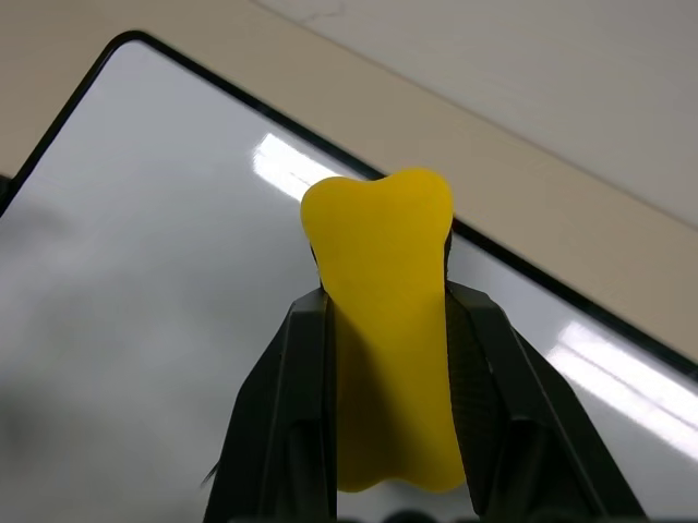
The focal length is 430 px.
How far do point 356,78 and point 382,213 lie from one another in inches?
3.10

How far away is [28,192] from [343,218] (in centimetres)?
12.4

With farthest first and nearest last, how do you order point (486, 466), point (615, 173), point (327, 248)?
point (615, 173) → point (327, 248) → point (486, 466)

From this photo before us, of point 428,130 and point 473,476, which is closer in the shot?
point 473,476

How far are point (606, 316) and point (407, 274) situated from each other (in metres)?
0.066

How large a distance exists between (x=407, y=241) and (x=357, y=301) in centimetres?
1.7

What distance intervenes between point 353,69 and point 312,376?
12.5 centimetres

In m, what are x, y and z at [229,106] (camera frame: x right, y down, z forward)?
(-0.040, -0.055, 0.150)

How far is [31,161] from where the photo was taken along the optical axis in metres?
0.151

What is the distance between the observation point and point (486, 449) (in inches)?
2.70

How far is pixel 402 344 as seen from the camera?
0.298 feet

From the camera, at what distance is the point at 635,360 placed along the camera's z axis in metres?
0.113

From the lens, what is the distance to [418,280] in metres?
0.094

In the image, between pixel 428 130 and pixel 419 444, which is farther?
pixel 428 130

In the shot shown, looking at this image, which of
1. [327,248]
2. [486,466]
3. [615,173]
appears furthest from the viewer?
[615,173]

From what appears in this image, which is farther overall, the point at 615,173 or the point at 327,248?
the point at 615,173

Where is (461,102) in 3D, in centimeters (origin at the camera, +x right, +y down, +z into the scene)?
(4.2, -5.6, 15.2)

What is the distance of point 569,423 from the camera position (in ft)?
0.202

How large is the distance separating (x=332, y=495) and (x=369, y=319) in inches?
1.37

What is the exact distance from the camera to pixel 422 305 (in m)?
0.093

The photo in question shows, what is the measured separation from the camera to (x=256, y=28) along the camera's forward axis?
0.156 m

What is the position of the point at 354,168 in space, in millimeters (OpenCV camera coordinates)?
(4, -32, 147)

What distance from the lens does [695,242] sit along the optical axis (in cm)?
12.6
